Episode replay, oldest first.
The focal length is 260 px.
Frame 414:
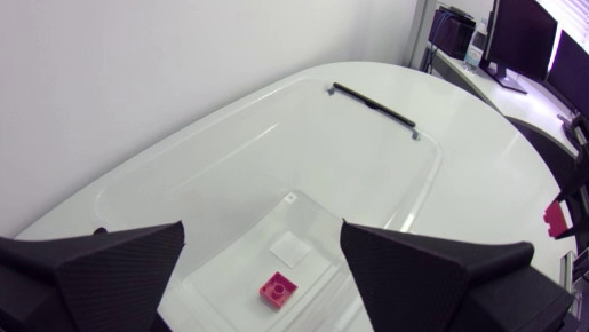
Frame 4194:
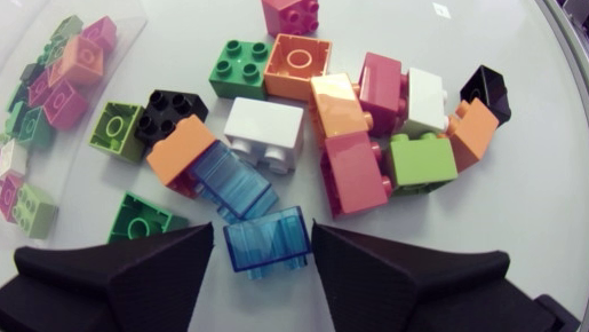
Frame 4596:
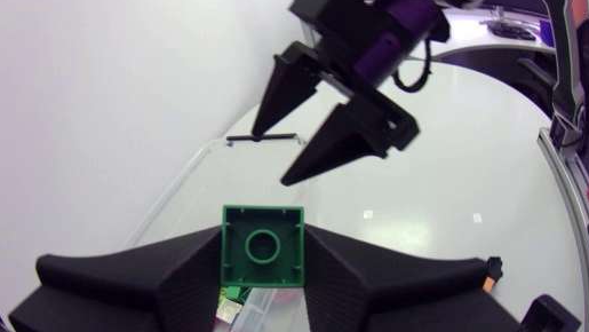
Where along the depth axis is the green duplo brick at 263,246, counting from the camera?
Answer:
100 mm
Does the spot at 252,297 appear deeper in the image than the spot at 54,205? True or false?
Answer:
false
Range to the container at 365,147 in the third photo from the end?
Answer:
301 mm
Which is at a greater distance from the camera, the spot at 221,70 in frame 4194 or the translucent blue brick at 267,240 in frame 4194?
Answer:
the spot at 221,70 in frame 4194
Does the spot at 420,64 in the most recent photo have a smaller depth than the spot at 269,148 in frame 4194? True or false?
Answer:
false
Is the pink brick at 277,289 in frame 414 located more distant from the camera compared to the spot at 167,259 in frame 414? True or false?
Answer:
true
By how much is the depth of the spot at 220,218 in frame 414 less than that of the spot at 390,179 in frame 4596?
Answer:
182 mm
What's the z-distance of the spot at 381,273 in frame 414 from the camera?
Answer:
76 mm
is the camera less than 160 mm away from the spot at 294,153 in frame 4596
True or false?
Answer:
false
